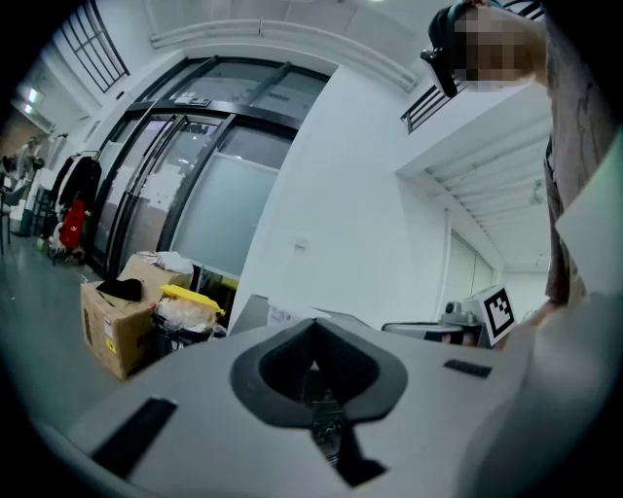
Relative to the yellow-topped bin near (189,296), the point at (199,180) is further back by 0.62 metres.
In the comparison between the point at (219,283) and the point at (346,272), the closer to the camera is the point at (346,272).
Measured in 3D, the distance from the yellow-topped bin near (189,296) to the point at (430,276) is 2.36 metres.
